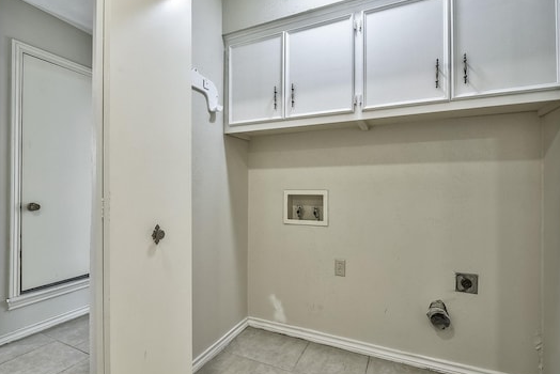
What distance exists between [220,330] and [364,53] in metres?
2.12

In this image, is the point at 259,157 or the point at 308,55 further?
the point at 259,157

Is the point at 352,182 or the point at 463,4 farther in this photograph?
the point at 352,182

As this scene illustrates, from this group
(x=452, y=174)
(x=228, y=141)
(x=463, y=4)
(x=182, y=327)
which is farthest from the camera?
(x=228, y=141)

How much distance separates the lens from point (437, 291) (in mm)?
1671

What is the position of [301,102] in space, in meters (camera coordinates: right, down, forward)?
(0.15, -0.58, 1.77)

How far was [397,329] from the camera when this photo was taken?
1765mm

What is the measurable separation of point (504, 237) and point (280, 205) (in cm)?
147

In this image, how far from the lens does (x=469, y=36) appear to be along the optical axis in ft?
4.51

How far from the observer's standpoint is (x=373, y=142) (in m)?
1.84

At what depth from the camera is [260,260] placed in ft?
7.20

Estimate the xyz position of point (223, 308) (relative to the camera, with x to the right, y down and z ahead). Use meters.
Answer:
(-0.42, 0.91, 1.94)

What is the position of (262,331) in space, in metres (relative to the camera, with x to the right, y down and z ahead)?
(-0.14, 1.18, 2.12)

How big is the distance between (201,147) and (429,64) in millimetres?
1453

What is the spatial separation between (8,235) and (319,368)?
2415 millimetres

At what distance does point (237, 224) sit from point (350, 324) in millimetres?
1124

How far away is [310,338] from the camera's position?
6.54 ft

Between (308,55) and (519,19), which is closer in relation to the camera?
(519,19)

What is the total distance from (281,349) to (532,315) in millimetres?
1555

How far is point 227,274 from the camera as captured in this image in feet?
6.49

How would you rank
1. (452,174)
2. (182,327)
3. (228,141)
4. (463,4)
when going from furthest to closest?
1. (228,141)
2. (452,174)
3. (463,4)
4. (182,327)

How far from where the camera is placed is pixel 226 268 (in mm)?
1968

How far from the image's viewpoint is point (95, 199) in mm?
1154
